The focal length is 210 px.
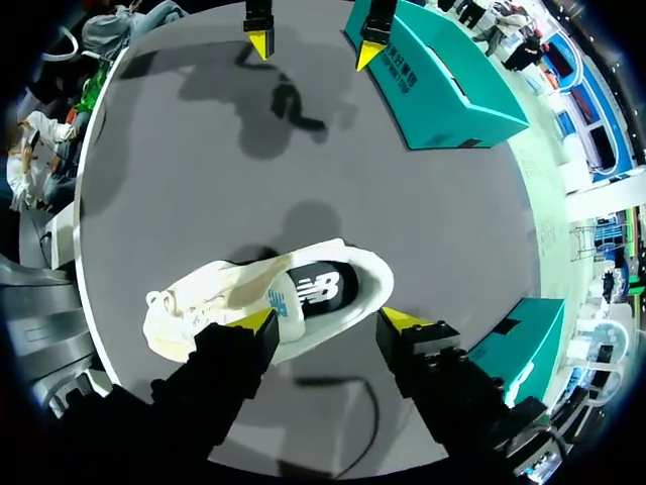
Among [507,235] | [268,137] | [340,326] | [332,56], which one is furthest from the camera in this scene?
[507,235]

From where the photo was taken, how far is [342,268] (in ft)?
0.78

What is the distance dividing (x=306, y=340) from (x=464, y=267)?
1.007 feet

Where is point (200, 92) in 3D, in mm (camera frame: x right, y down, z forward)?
(-217, -244, 265)

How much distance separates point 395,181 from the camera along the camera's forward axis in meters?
0.31

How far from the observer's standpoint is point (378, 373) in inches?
10.50

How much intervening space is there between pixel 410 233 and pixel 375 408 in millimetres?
295

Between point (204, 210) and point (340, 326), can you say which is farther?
point (204, 210)

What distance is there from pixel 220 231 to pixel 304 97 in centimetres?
24.6

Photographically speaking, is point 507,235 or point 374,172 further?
point 507,235

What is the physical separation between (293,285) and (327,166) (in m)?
0.18

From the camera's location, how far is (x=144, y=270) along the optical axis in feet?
0.72

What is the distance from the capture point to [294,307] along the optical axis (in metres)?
0.17

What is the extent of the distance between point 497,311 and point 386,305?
0.30 meters

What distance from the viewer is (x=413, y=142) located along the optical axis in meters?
0.31

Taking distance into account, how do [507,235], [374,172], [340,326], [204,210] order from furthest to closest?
[507,235], [374,172], [204,210], [340,326]

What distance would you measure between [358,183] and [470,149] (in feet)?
1.01

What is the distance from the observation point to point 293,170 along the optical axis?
0.28m

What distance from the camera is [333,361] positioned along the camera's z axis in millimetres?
257

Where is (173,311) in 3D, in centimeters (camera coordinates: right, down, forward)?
(-15.1, 7.8, 16.3)

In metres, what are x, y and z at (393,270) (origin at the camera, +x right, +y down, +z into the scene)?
(0.096, 0.053, 0.291)

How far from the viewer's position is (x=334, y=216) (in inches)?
11.16
